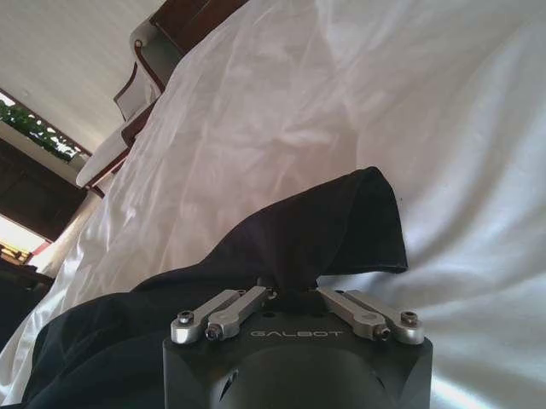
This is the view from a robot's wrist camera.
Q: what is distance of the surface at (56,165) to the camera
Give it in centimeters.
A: Roughly 481.5 cm.
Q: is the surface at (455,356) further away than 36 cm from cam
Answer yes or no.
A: No
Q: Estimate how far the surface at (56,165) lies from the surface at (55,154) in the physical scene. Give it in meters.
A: Around 0.193 m, point to point.
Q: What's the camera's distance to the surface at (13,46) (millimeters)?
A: The depth is 3441 mm.
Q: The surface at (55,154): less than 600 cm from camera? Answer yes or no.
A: Yes
